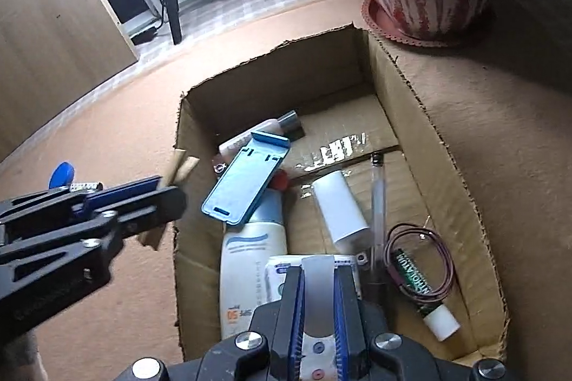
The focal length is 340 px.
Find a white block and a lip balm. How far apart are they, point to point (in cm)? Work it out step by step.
White block: at (341, 209), depth ≈ 20.5 cm
Lip balm: at (425, 291), depth ≈ 18.7 cm
Gap in the image plane ≈ 7.0 cm
Depth gap = 20.5 - 18.7 = 1.8 cm
Total distance = √(gap in the image plane² + depth gap²) = √(7.0² + 1.8²) = 7.2 cm
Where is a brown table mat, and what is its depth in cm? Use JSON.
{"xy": [559, 150], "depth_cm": 22.1}
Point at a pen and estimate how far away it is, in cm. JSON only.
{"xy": [377, 193], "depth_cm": 23.3}
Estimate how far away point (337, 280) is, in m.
0.112
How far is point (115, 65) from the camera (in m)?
0.459
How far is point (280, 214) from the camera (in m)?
0.236
